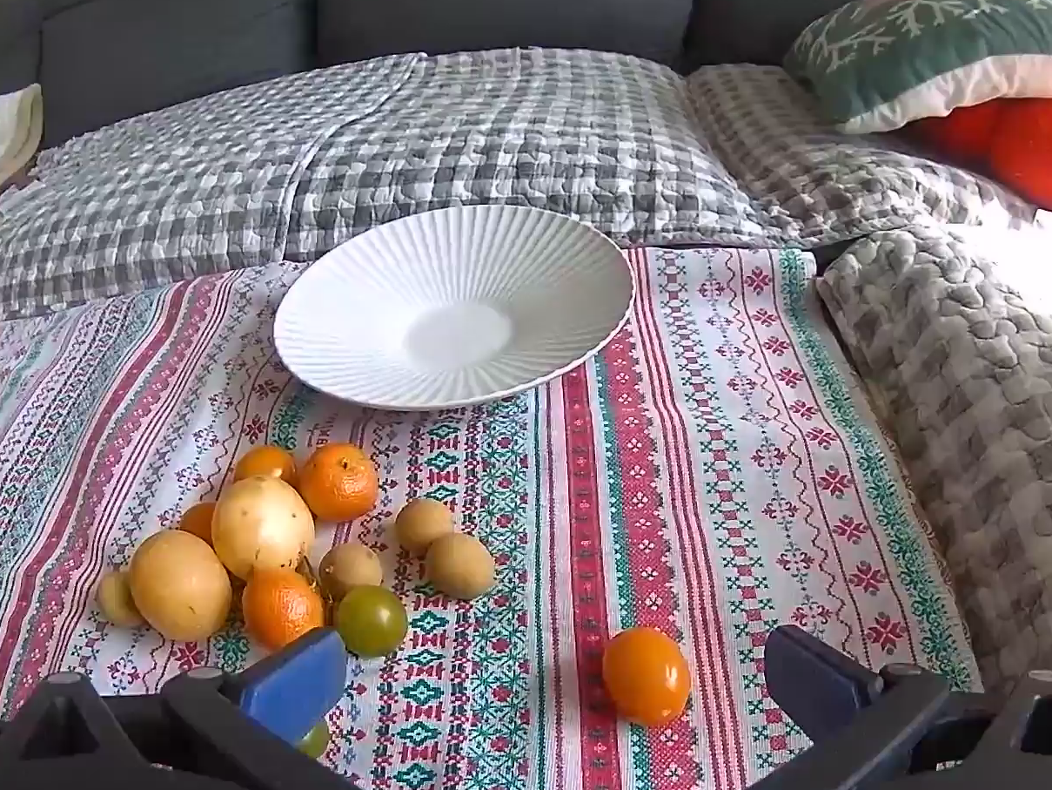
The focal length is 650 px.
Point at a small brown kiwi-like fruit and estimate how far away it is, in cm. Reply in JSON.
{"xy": [460, 567], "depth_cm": 26.2}
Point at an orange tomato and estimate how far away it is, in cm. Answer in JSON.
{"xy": [644, 665], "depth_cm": 22.2}
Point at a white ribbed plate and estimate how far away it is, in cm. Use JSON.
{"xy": [445, 307], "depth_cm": 40.2}
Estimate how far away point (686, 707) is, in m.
0.233
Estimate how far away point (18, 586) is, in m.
0.267
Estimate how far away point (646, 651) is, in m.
0.225
